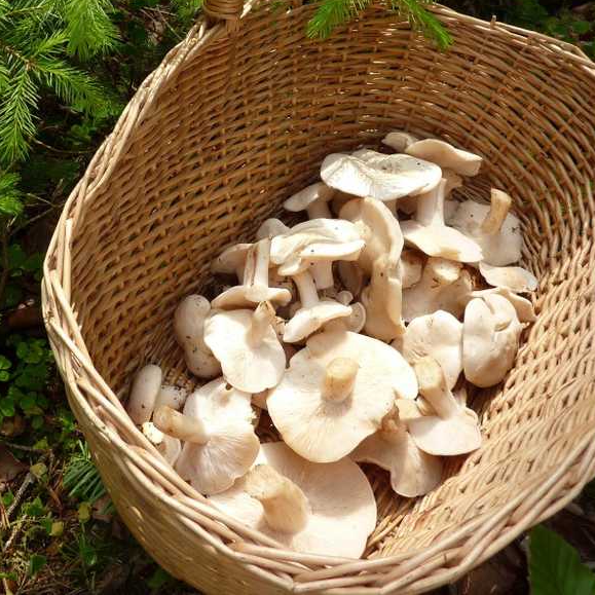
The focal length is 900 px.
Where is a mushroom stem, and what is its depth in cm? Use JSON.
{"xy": [277, 498], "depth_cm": 40.2}
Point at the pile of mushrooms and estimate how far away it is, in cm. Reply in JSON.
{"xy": [343, 345], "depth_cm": 47.9}
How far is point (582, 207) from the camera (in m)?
0.52
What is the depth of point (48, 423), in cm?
54.1
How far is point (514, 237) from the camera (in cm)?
54.5
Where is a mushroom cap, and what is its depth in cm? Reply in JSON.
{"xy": [325, 503], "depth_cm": 44.5}
